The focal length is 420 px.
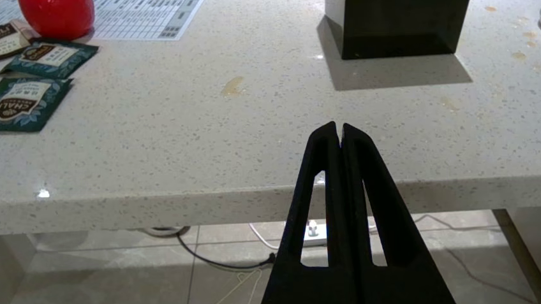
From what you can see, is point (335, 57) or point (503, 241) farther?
point (503, 241)

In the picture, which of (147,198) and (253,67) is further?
(253,67)

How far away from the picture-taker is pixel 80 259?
1.35 metres

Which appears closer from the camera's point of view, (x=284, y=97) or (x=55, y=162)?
(x=55, y=162)

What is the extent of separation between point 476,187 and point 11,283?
1382 mm

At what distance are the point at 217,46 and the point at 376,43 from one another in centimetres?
18.8

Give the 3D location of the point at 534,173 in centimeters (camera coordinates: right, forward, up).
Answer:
(21.2, 31.8, -1.8)

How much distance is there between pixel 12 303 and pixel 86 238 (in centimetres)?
26.3

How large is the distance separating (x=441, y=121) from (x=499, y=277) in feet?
3.43

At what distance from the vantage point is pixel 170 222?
0.34m

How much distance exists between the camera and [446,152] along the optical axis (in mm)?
342

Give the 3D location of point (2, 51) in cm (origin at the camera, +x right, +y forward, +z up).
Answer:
(-30.9, 49.9, 11.5)

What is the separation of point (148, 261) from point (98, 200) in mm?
1083

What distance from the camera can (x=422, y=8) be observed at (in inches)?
16.82

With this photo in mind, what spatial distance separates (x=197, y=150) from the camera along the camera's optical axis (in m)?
0.36

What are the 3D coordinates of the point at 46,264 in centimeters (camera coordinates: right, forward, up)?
(-71.4, 135.2, -35.9)

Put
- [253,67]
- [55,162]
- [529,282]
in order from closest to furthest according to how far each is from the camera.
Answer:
[55,162], [253,67], [529,282]

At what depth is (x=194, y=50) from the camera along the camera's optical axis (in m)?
0.50

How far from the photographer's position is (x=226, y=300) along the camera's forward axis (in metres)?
1.20

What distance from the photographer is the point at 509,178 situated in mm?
318

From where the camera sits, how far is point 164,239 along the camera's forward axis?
4.525 ft

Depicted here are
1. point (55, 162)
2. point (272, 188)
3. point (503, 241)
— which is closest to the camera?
point (272, 188)

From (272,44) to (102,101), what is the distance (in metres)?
0.20
